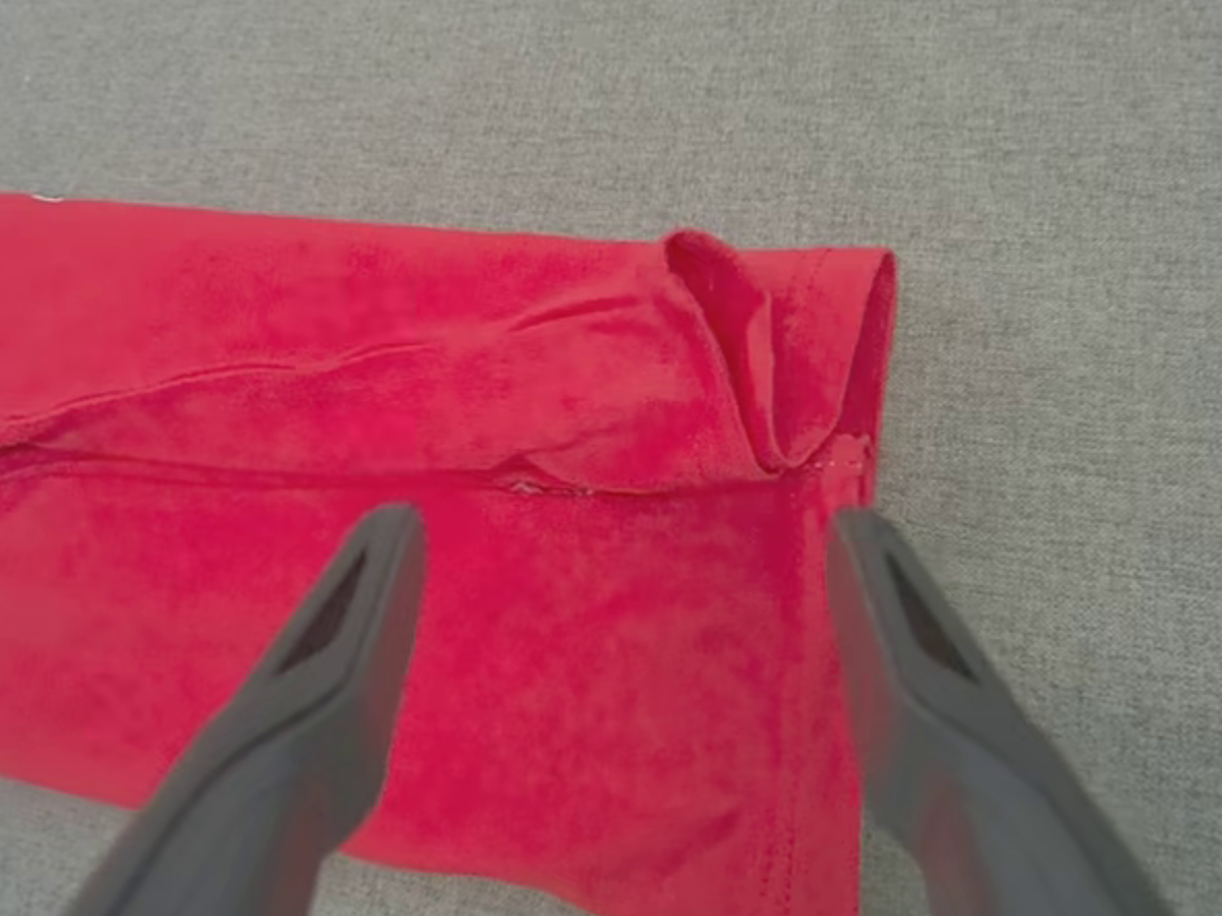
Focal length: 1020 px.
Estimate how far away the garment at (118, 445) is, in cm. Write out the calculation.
Real size ≈ 14.9 cm
Edges: (84, 795), (143, 204)
Size in the image = √((143 − 84)² + (795 − 204)²) = 594 px
Depth = focal length × real size ÷ size in the image = 1020 × 14.9 ÷ 594 = 25.6 cm
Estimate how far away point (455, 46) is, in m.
0.28
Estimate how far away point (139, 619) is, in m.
0.23
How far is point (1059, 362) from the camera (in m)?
0.20
